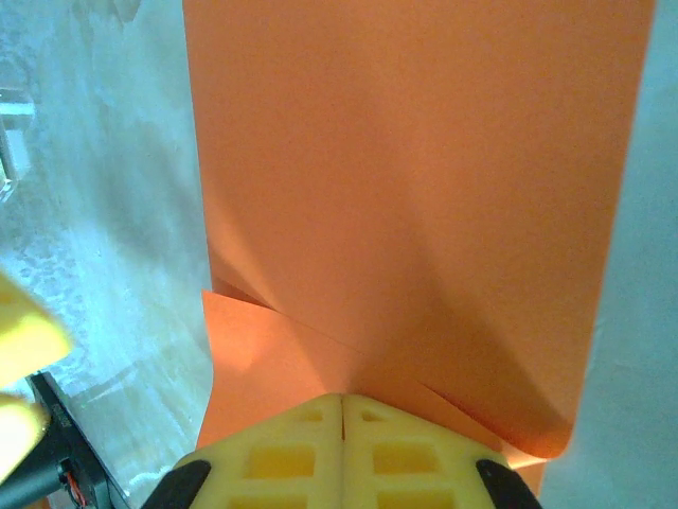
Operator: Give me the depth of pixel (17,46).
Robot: 223 mm
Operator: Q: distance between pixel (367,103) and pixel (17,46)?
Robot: 249 mm
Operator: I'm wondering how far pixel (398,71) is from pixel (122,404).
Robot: 238 mm
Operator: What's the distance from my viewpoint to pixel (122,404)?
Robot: 232 mm
